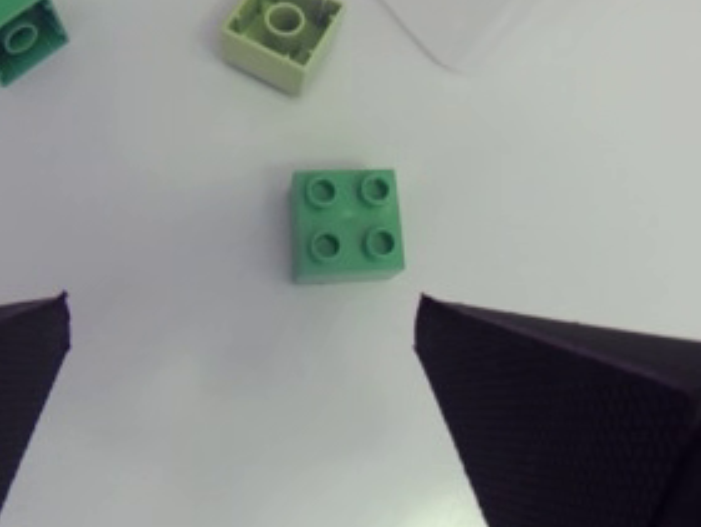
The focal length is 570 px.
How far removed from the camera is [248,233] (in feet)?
0.590

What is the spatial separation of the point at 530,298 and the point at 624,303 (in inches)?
1.72

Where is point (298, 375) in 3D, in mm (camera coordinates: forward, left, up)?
(175, 15, -35)

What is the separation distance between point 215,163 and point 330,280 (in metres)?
0.054

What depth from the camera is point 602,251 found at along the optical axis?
0.668 ft

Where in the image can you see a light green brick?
(283, 28)

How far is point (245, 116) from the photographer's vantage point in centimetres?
18.6

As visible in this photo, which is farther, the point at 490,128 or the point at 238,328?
the point at 490,128

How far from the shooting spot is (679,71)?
0.231 m

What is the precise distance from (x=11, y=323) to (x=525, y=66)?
20.6 cm

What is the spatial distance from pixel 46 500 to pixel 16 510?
0.039 feet

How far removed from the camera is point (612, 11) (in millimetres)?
229

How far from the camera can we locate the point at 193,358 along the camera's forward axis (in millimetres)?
170

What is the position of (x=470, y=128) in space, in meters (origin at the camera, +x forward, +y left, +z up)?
(0.202, -0.045, 0.048)

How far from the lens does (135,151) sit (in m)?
0.177

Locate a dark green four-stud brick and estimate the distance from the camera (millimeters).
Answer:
(350, 226), 167 millimeters

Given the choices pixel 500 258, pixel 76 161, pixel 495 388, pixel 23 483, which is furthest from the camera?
pixel 500 258

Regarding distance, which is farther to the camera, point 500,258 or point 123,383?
point 500,258

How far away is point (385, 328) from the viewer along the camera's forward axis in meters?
0.183
